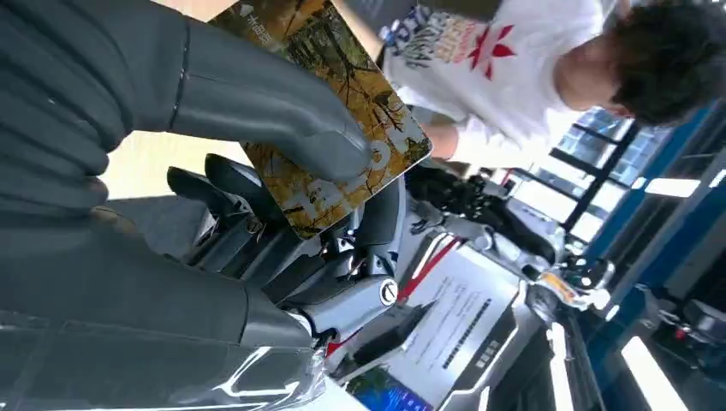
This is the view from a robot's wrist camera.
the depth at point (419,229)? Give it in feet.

7

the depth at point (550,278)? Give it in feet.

6

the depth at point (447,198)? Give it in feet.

7

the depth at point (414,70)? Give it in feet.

3

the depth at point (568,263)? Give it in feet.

7

